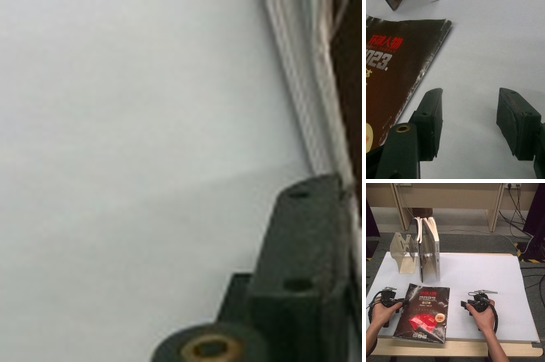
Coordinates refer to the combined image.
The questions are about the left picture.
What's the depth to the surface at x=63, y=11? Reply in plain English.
The camera is separated from the surface at x=63, y=11 by 12.9 centimetres.
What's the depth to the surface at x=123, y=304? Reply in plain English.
The camera is separated from the surface at x=123, y=304 by 11.3 centimetres.
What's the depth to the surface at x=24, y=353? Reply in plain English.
The camera is separated from the surface at x=24, y=353 by 10.9 centimetres.
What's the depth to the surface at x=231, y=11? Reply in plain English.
The camera is separated from the surface at x=231, y=11 by 12.1 centimetres.
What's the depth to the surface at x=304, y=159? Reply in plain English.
The camera is separated from the surface at x=304, y=159 by 10.7 centimetres.
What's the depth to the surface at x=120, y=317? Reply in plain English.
The camera is separated from the surface at x=120, y=317 by 11.2 centimetres.
